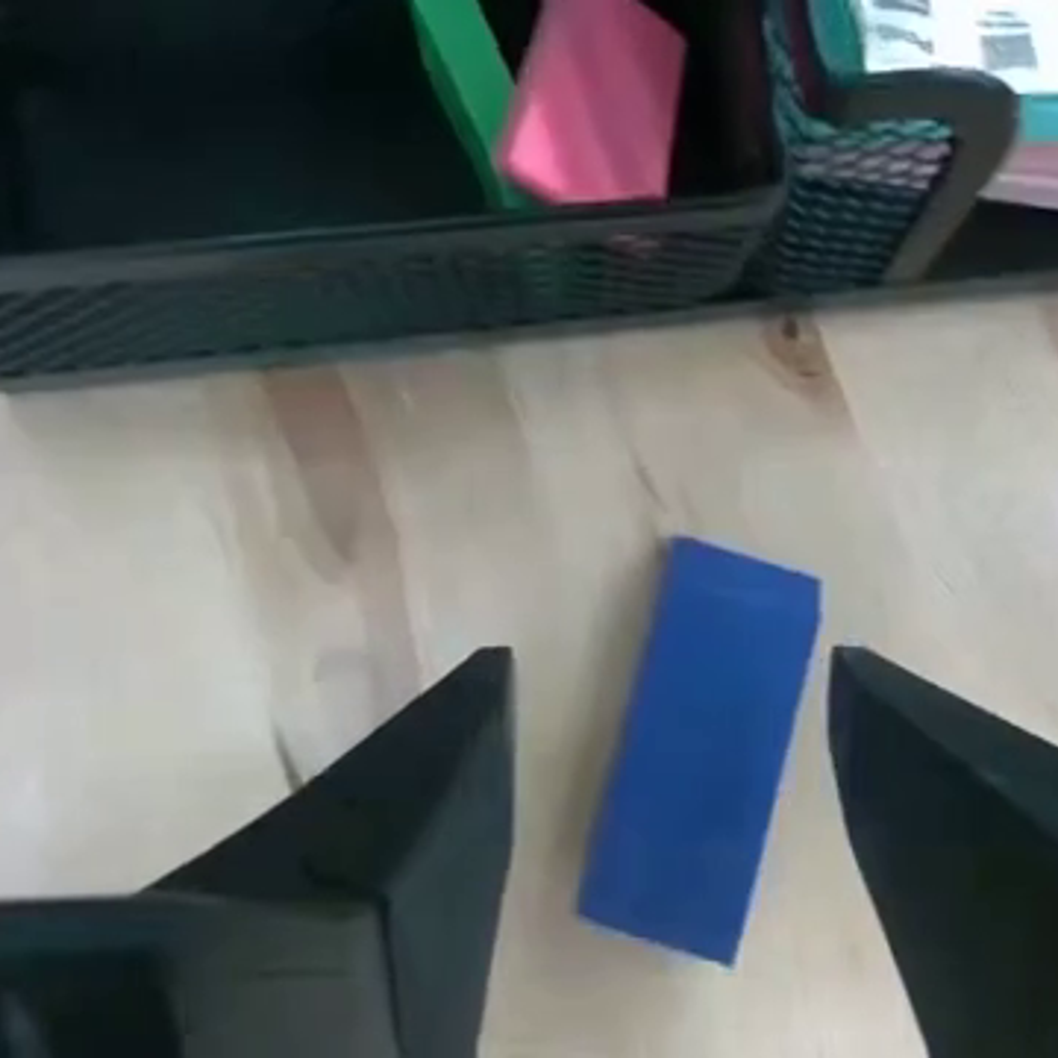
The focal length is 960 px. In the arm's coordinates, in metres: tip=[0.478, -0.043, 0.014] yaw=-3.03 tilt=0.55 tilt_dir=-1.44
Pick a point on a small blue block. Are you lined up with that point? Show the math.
Small blue block: pixel (703, 745)
Going straight down, the gripper lands at: (688, 687)
Error right in the image: about 0.002 m
Error up in the image: about -0.007 m
Image right, in the arm's axes = (cos(yaw), sin(yaw)) = (cos(-3.03), sin(-3.03)) = (-0.994, -0.111)
Image up, in the arm's axes = (-sin(yaw), cos(yaw)) = (0.111, -0.994)
Move = error right * image right + error up * image up = 0.002 * (-0.994, -0.111) + (-0.007) * (0.111, -0.994) = (-0.003, 0.007) m
New position = tip + move = (0.478, -0.043) + (-0.003, 0.007) = (0.475, -0.036) m
Distance to move = sqrt((-0.003)^2 + 0.007^2) = 0.008 m
Lined up (within 0.02 m)? 0.008 < 0.02, so yes
